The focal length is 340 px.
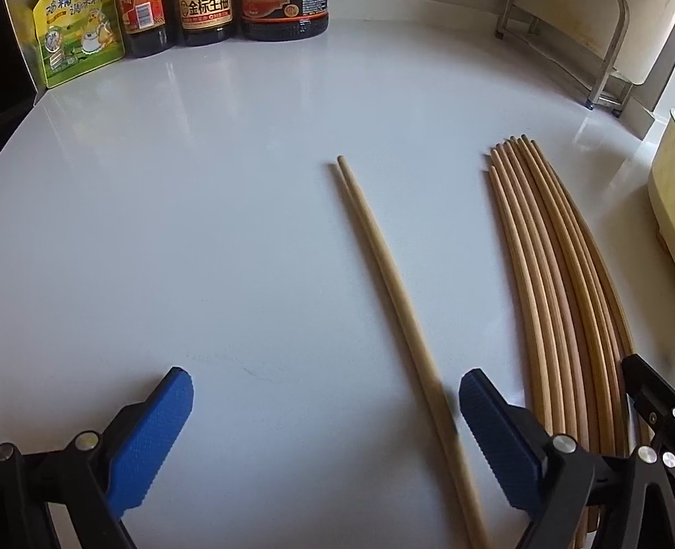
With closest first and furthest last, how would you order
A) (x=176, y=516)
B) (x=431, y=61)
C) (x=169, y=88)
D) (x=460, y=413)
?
(x=176, y=516), (x=460, y=413), (x=169, y=88), (x=431, y=61)

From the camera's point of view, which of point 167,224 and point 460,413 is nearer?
point 460,413

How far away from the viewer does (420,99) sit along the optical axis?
0.24 metres

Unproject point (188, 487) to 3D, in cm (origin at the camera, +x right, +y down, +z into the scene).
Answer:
(-5.2, 7.5, 9.4)

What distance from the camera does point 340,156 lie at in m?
0.18

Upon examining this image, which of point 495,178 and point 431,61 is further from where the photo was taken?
point 431,61

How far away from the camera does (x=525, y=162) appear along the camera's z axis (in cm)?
19.6

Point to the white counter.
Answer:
(173,215)

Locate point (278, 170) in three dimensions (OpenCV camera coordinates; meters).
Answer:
(-0.032, -0.057, 0.179)

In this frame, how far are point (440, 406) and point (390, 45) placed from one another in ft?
1.16

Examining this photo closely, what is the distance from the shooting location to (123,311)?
12.8 cm

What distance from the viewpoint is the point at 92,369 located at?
0.368 ft

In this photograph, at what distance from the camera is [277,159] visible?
184 mm

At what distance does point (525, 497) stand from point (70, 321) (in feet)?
0.61

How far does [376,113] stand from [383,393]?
185 mm

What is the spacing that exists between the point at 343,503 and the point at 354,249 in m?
0.10

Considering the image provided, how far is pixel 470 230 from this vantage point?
163mm

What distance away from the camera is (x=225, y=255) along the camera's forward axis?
14.6cm
